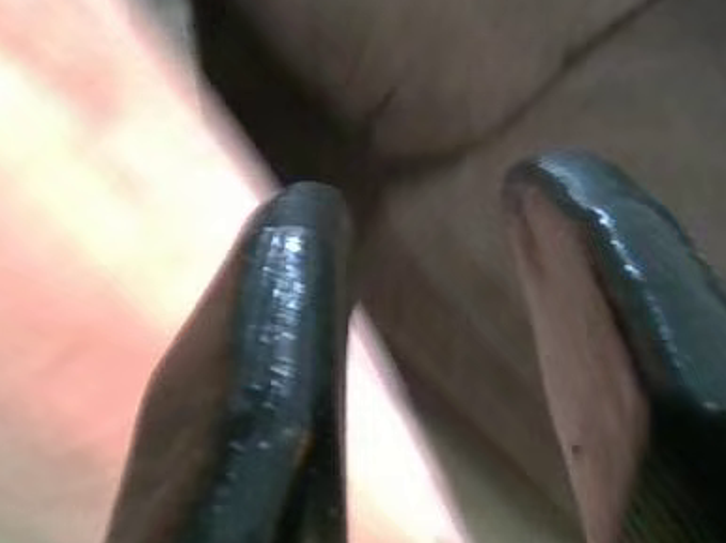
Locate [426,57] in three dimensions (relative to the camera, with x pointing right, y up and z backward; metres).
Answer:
(0.034, 0.121, -0.418)

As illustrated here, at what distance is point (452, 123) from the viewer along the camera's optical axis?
1.434 ft

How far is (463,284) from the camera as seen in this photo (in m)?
0.50

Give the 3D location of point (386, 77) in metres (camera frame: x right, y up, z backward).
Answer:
(0.012, 0.109, -0.418)

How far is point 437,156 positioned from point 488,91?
49 millimetres

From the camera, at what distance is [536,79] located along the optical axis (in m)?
0.47

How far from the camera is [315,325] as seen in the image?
6.5 cm

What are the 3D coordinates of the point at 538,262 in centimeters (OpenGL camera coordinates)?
(2.0, 0.1, -8.8)

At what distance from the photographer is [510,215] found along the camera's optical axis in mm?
97

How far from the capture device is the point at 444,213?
0.49m

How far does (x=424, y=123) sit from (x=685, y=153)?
0.19m

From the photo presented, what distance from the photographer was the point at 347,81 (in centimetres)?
42.2

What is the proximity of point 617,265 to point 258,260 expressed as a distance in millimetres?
33

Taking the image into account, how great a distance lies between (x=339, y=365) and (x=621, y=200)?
0.03 meters

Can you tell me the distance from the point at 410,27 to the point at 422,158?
0.08 meters

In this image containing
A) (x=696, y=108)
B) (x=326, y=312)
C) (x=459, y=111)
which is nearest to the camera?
(x=326, y=312)

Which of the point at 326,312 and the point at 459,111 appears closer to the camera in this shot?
the point at 326,312

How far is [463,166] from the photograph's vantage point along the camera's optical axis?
0.46 metres

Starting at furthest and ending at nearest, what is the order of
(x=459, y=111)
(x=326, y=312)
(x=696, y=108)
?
(x=696, y=108) → (x=459, y=111) → (x=326, y=312)

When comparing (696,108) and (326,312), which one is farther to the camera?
(696,108)

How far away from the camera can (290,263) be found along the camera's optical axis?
70 millimetres

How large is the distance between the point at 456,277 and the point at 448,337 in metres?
0.05
